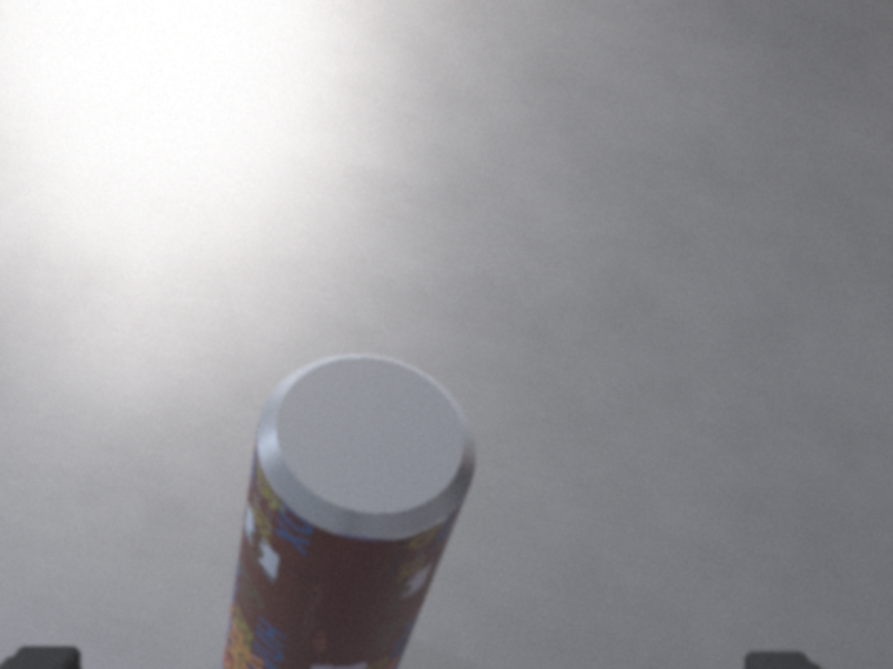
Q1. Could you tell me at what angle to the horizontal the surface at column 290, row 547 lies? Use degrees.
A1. 90

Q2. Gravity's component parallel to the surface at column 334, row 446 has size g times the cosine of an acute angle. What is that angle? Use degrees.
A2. 90

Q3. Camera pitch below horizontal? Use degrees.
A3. 48

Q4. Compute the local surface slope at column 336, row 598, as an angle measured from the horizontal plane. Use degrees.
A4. 90

